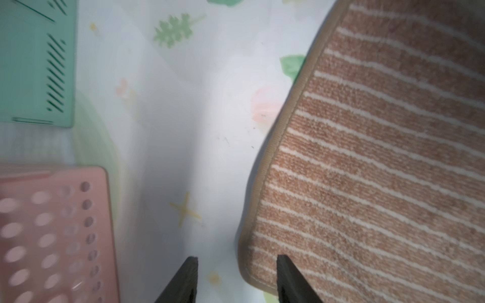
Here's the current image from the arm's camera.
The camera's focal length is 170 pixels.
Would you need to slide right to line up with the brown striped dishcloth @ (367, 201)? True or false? true
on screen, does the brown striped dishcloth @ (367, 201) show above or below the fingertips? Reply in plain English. In the shot, the brown striped dishcloth @ (367, 201) is above the fingertips.
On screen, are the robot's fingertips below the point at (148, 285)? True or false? False.
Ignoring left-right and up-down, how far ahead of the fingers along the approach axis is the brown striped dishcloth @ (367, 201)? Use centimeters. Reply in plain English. Counting only the direction the gripper points, the brown striped dishcloth @ (367, 201) is ahead of the jaw tips by 3 centimeters.
